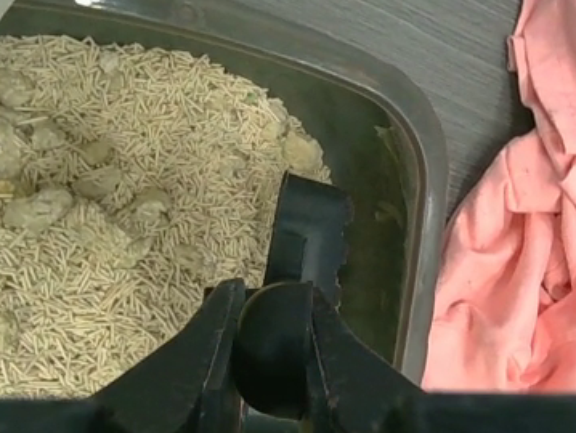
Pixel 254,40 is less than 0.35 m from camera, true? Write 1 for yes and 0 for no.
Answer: 1
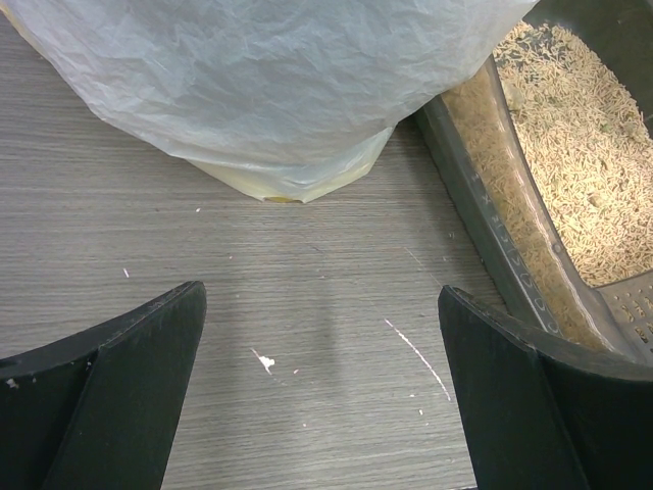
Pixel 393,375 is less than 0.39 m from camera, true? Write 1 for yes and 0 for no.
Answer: 1
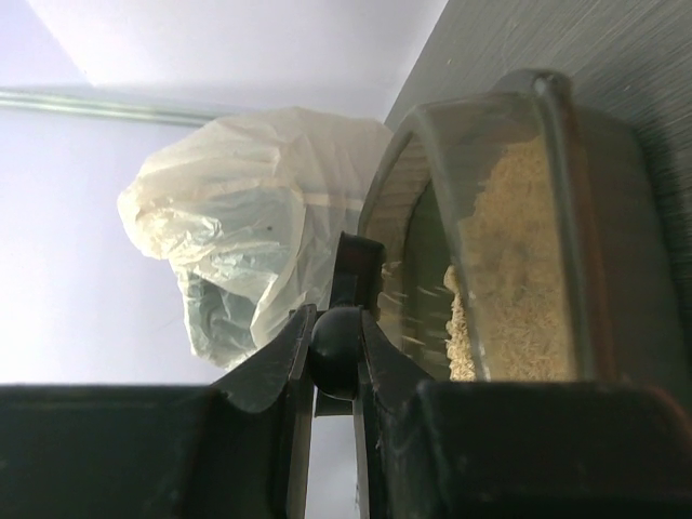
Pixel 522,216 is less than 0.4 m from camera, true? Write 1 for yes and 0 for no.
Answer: 1
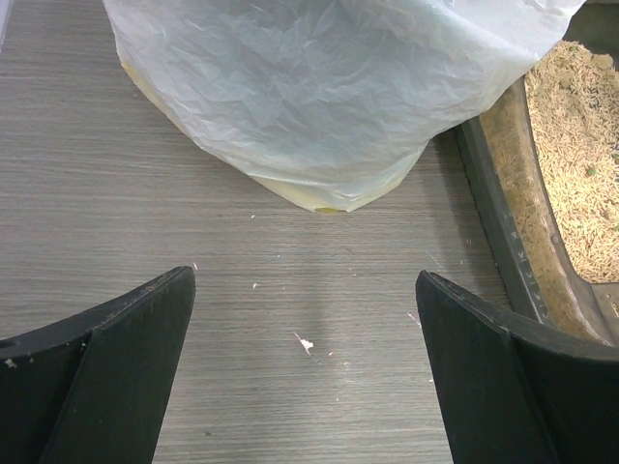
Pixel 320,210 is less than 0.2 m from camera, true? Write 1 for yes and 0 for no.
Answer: 0
